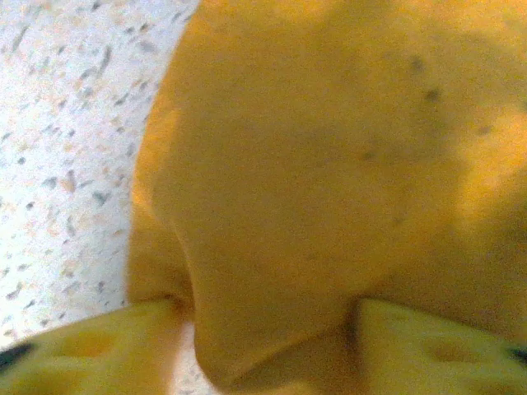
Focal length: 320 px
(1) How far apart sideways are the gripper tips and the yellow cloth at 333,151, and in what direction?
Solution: Looks like 1.6 centimeters to the right.
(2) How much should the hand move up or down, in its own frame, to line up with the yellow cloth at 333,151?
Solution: It's 4.6 centimeters up in the gripper's frame.
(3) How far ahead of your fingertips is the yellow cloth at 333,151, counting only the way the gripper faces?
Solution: Around 1.1 centimeters forward.
